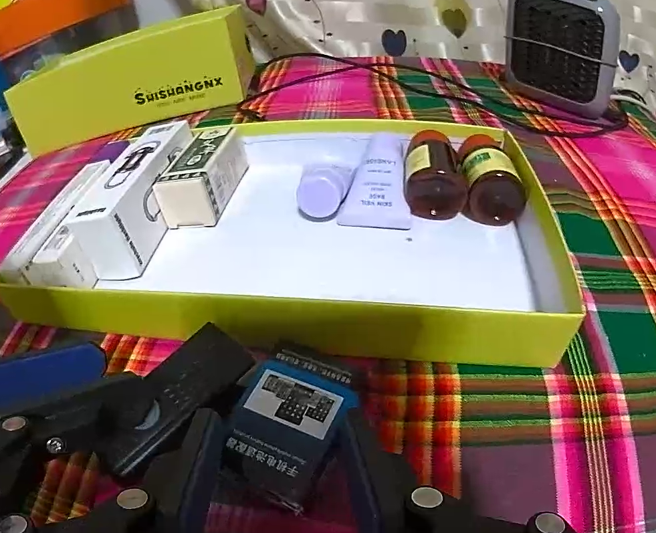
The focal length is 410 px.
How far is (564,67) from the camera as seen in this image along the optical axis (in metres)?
0.320

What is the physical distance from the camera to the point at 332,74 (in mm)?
423

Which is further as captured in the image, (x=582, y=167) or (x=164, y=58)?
(x=164, y=58)

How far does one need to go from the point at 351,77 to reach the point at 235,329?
1.203ft

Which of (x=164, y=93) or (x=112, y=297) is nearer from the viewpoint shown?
(x=112, y=297)

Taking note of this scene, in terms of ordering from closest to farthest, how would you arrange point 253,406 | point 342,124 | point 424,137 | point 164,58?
point 253,406 < point 424,137 < point 342,124 < point 164,58

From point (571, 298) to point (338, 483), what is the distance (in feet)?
0.358

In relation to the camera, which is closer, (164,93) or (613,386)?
(613,386)

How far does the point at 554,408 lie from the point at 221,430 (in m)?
0.123

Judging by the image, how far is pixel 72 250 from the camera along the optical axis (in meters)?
0.183

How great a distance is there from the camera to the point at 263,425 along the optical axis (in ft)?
0.404

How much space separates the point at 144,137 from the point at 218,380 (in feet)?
0.593

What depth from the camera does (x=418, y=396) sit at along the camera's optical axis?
146 millimetres

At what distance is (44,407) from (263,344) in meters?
0.091

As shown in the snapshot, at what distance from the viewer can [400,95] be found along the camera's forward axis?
37.9 cm

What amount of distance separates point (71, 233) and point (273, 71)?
1.243ft

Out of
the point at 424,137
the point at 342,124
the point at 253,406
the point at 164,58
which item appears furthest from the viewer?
the point at 164,58

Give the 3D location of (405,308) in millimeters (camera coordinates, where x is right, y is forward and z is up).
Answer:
(26, 136, -14)

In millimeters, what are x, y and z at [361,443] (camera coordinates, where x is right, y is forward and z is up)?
(9, 96, -44)

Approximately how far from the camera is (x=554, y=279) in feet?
0.516

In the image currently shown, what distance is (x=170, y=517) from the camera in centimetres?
6.6

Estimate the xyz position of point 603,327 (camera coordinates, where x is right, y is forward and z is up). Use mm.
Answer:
(131, 162, -24)

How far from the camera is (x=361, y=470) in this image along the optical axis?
86mm
